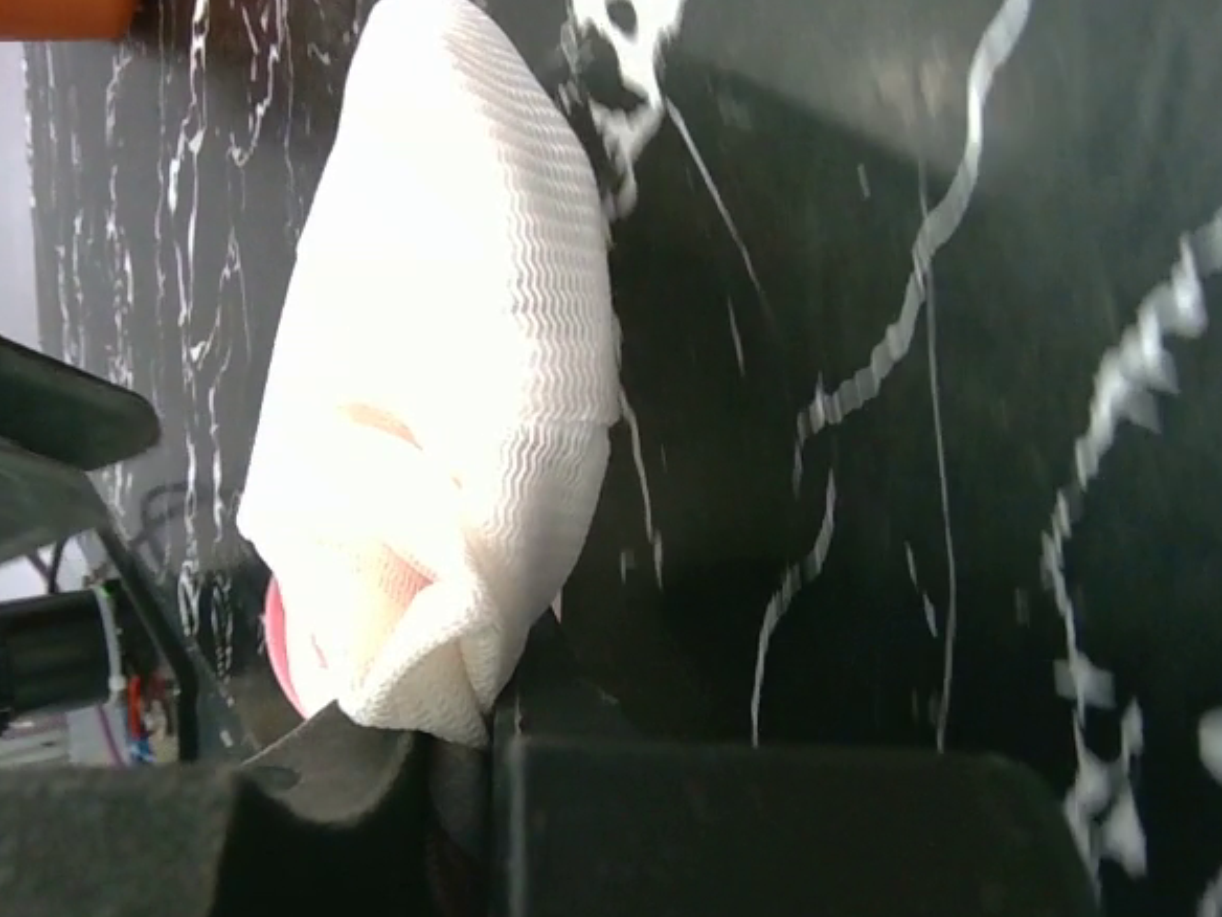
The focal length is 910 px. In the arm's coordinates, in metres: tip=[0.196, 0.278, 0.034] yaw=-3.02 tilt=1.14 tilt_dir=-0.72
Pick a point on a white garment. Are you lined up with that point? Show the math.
White garment: pixel (444, 369)
Where the gripper would land if it went straight down: (593, 593)
Error right in the picture ≈ 0.014 m (measured parallel to the ground, though from here the point appears left of the landing spot)
Error up in the picture ≈ 0.039 m
Picture right, in the arm's axes = (cos(yaw), sin(yaw)) = (cos(-3.02), sin(-3.02)) = (-0.993, -0.121)
Picture up, in the arm's axes = (-sin(yaw), cos(yaw)) = (0.121, -0.993)
Move = error right * picture right + error up * picture up = 0.014 * (-0.993, -0.121) + 0.039 * (0.121, -0.993) = (-0.009, -0.040) m
New position = tip + move = (0.196, 0.278) + (-0.009, -0.040) = (0.187, 0.238) m
Length of the move = sqrt((-0.009)^2 + (-0.040)^2) = 0.041 m
Lined up (within 0.02 m)? 0.041 >= 0.02, so no
